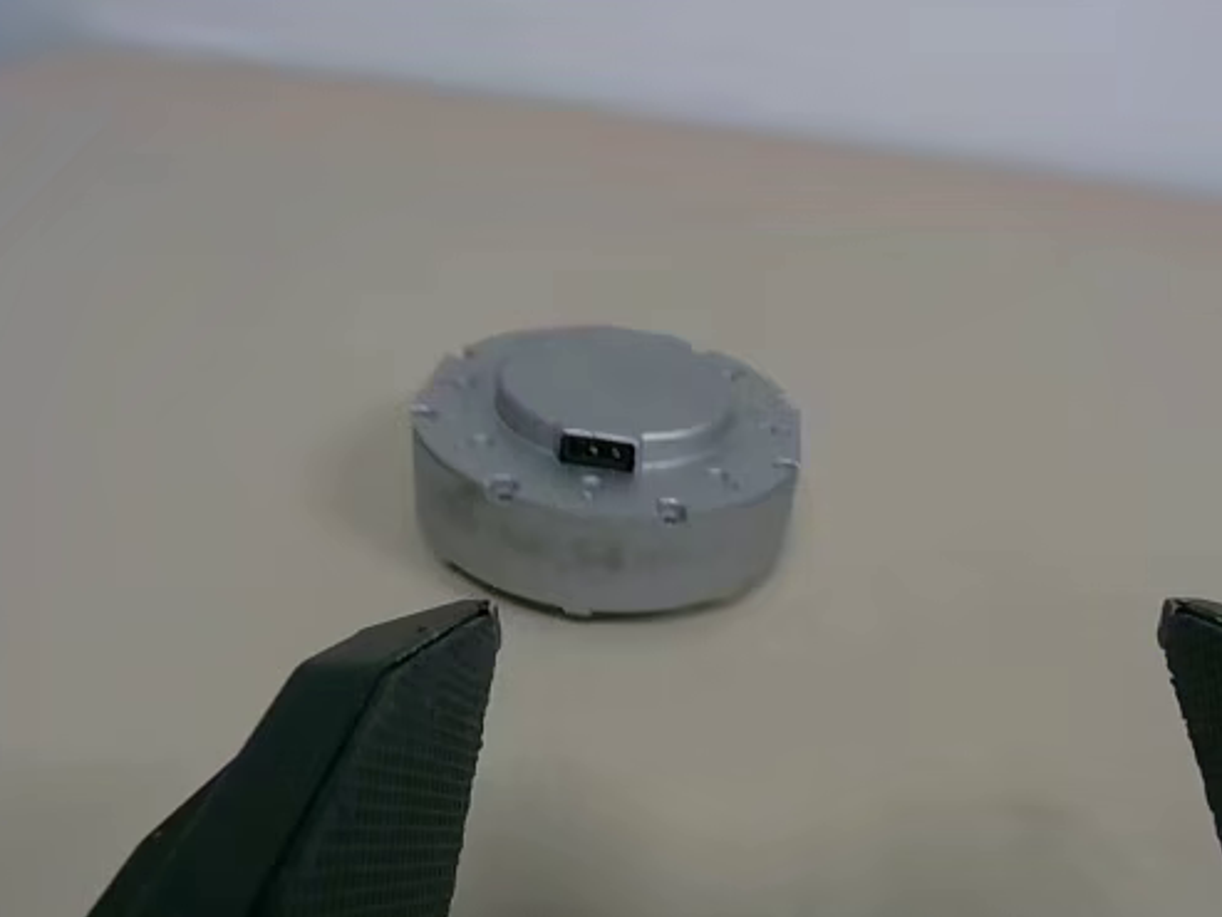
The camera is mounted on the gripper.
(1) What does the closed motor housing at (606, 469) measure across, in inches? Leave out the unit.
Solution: 3.1
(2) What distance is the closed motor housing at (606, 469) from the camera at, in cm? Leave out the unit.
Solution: 19.2
